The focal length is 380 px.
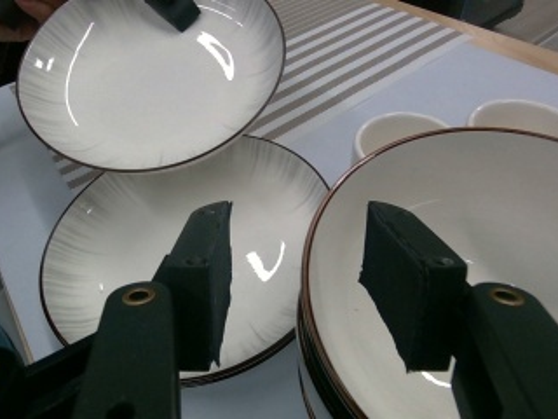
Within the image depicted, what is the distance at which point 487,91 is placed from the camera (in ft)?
1.210

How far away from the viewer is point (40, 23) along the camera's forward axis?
0.857 feet

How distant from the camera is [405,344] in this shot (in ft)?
0.249

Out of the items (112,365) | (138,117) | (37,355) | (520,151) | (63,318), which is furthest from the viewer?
(138,117)

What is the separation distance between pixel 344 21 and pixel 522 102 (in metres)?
0.303

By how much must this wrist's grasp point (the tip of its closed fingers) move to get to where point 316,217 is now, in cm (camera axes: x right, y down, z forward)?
(0.7, -0.4, 1.6)

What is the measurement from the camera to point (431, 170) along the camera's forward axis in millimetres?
147

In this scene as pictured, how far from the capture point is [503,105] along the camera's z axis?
246mm

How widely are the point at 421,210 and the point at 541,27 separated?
7.224 feet

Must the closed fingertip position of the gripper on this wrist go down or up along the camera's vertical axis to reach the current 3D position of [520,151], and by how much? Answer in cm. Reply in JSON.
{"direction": "up", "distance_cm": 2.7}

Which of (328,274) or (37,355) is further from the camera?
(37,355)

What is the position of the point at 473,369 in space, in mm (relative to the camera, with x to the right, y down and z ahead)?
(33, 27, 64)

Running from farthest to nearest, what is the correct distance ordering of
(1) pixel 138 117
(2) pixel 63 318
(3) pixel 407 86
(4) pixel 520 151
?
(3) pixel 407 86 > (1) pixel 138 117 > (2) pixel 63 318 > (4) pixel 520 151

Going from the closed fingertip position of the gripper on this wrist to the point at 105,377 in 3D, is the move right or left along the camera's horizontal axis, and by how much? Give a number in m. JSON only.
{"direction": "left", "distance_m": 0.029}

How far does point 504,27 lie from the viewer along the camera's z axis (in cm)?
183.2

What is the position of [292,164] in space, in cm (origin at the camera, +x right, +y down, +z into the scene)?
(0.9, -3.1, 26.7)

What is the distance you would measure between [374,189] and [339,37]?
1.217 feet

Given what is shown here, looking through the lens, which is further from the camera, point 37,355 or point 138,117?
point 138,117

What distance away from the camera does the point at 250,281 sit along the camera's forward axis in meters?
0.232

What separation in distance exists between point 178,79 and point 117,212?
0.106 m

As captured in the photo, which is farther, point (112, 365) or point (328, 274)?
point (328, 274)

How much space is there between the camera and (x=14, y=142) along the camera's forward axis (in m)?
0.368

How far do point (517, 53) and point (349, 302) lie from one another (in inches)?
17.69

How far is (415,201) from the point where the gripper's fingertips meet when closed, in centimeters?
6.6

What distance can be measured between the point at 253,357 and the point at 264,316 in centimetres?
3.3

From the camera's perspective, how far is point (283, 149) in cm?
27.0

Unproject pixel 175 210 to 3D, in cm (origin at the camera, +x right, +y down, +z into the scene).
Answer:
(-7.7, 0.1, 28.0)
